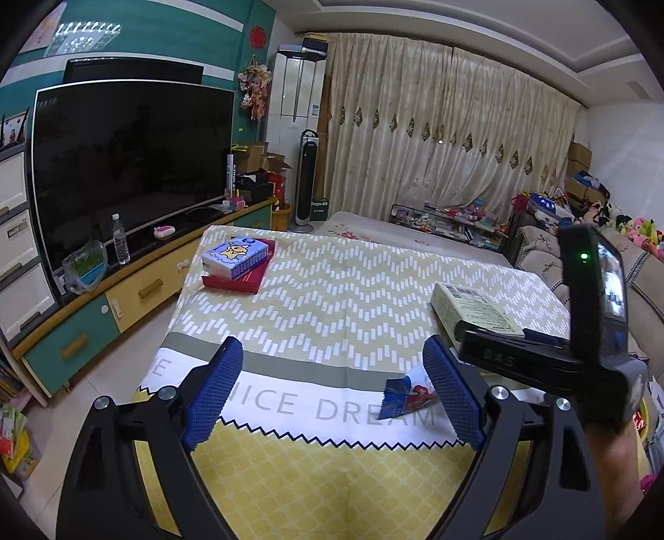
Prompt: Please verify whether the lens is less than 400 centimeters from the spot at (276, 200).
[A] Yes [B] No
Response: A

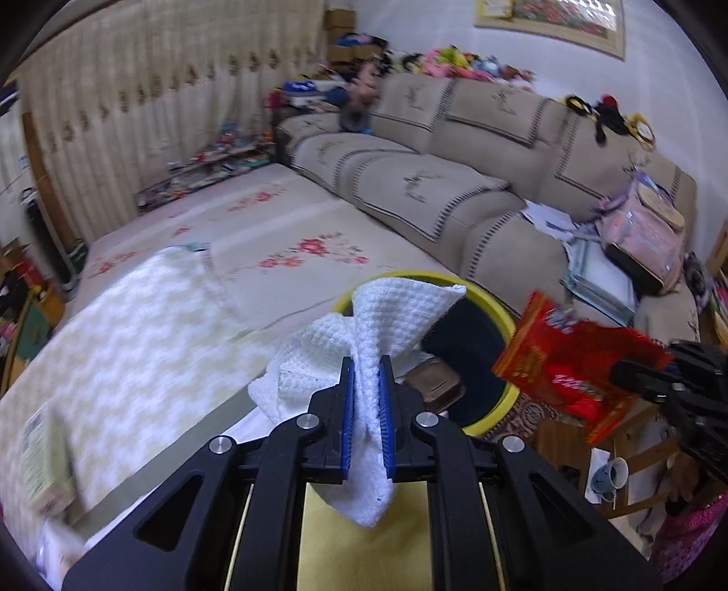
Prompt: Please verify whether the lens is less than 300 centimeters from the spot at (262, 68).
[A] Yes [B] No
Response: A

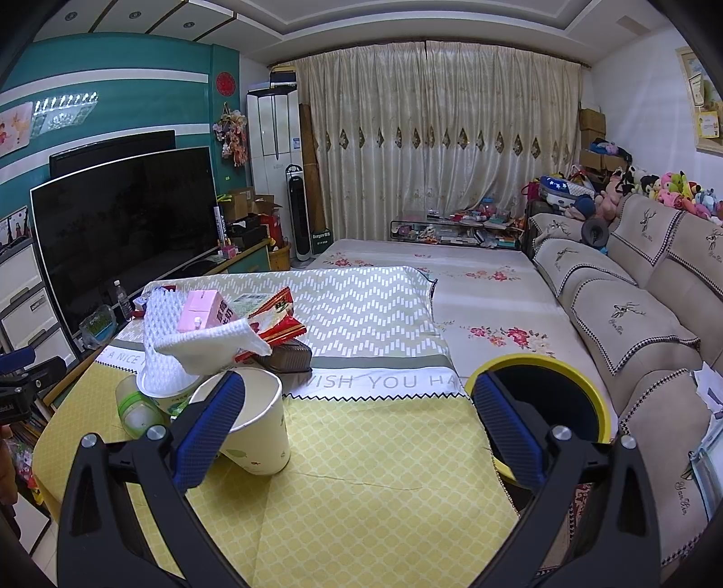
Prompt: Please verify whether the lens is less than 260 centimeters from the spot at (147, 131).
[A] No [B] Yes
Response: B

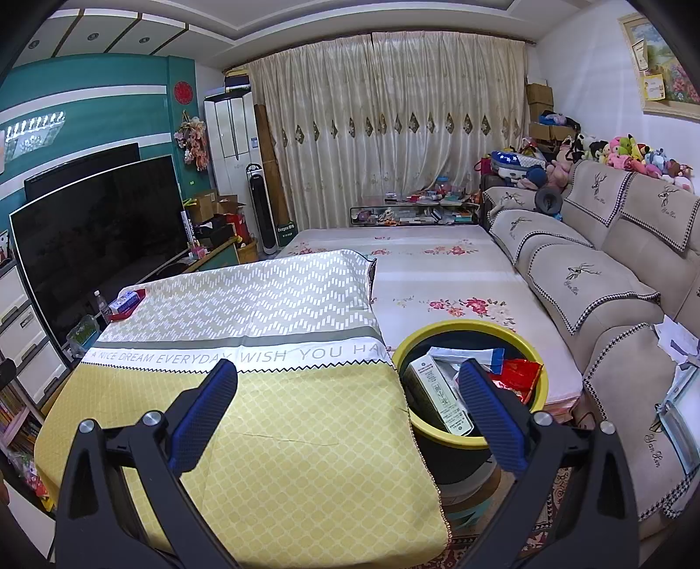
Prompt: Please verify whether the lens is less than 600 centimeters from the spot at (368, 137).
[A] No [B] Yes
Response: B

